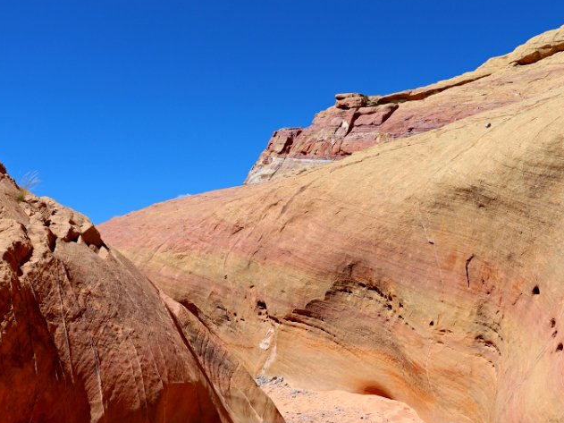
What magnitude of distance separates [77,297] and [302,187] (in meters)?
4.93

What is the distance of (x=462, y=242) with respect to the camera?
6778 mm

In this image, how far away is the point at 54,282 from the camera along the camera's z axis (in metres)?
4.80

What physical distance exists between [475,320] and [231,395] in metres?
2.53

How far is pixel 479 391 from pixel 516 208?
181 centimetres

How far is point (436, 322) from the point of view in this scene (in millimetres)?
6919

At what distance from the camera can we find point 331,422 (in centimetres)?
685

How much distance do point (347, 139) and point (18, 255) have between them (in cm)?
930

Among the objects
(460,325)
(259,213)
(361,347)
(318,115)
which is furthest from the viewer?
(318,115)

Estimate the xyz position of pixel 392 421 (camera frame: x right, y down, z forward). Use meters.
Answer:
(1.19, 2.27, 6.93)

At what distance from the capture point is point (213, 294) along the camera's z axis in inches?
381

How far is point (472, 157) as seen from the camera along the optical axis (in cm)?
704

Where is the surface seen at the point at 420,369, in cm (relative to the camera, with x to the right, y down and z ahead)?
(151, 173, 702)

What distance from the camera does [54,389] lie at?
4.32m

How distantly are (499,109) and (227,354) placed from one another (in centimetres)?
446

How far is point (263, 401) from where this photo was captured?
647 cm

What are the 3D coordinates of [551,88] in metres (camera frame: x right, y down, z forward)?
(3.80, -1.74, 9.13)

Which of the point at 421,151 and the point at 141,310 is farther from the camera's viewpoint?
the point at 421,151

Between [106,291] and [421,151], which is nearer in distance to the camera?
[106,291]

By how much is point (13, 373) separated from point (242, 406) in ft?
8.80

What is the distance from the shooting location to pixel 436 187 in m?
7.24

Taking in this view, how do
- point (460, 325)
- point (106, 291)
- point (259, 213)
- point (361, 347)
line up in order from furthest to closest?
1. point (259, 213)
2. point (361, 347)
3. point (460, 325)
4. point (106, 291)

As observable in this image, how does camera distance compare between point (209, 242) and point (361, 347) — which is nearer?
point (361, 347)
